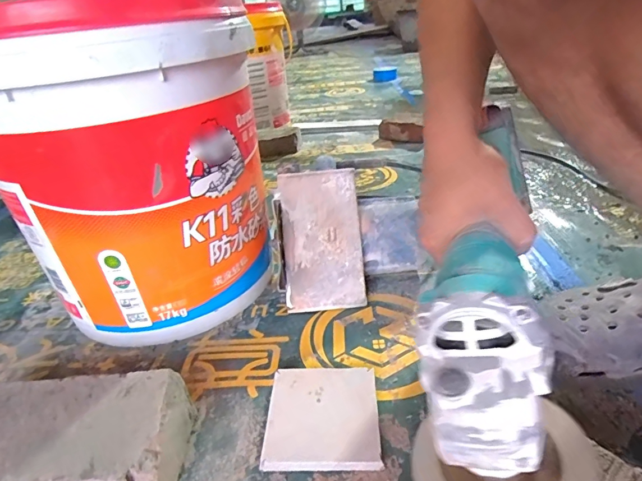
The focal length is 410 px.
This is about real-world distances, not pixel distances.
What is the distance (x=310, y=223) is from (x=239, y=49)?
0.209 metres

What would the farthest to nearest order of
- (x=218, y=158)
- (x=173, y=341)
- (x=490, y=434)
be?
(x=173, y=341) → (x=218, y=158) → (x=490, y=434)

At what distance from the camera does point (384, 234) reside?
1.700 ft

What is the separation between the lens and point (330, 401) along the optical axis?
0.380 metres

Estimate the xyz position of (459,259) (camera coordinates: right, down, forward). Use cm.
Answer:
(9.4, 1.3, 27.9)

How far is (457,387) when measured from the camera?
0.215 m

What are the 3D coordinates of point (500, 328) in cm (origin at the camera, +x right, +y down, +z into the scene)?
(9.7, 4.8, 22.3)

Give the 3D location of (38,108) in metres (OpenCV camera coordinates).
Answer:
(-0.230, -0.108, 0.336)

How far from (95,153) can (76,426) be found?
0.758 feet

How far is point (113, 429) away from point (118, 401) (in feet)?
0.089

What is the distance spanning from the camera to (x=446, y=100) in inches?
13.23

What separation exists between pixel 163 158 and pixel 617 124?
36.0 centimetres

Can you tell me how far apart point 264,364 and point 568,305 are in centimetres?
31.4

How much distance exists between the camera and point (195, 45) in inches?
14.16

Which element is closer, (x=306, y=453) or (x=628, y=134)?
(x=628, y=134)

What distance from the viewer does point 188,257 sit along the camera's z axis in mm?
442

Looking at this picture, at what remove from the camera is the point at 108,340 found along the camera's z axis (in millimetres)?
482

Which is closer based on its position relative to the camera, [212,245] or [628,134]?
[628,134]

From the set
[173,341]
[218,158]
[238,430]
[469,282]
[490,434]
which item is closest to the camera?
[490,434]

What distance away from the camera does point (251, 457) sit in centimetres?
34.7

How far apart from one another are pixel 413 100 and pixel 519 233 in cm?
131.5

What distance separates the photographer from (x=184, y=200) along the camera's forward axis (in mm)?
413

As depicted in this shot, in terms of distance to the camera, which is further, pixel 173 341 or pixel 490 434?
pixel 173 341
